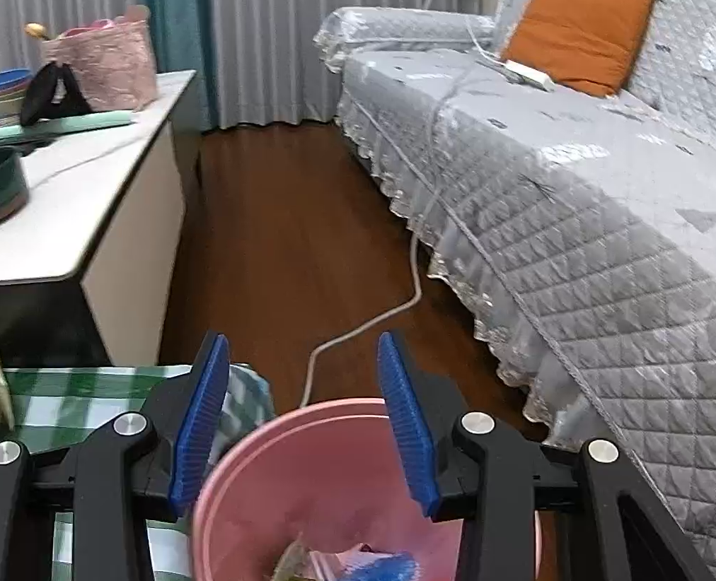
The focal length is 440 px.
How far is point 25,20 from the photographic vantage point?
1.30 meters

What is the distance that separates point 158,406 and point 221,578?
0.29 meters

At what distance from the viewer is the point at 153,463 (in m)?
0.07

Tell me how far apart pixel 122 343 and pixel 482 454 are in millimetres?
401

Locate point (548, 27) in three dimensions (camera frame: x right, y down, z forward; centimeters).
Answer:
(61.9, -77.3, 106.6)

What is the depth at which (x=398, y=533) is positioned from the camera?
452 mm

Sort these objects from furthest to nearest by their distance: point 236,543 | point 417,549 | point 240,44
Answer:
point 240,44 > point 417,549 > point 236,543

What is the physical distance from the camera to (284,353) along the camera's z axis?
80.2 cm

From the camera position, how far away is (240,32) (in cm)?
171.2

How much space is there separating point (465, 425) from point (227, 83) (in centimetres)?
212.6

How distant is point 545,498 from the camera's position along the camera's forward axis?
72 millimetres

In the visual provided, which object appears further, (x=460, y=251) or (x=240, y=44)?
(x=240, y=44)

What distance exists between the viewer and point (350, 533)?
1.538 ft

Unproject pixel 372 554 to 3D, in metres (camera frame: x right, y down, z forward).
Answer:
(0.027, 0.317, 0.451)

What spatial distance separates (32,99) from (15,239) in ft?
1.42

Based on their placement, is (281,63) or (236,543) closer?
(236,543)

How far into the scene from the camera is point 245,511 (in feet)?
1.09

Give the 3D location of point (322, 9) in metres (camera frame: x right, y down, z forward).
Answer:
(-0.136, -1.315, 1.733)

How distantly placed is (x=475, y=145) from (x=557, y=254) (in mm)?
256

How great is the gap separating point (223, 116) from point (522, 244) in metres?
1.77

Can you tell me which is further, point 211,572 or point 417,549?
point 417,549

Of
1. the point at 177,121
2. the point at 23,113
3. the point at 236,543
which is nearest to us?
the point at 236,543

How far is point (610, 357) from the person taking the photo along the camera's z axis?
43.6 centimetres
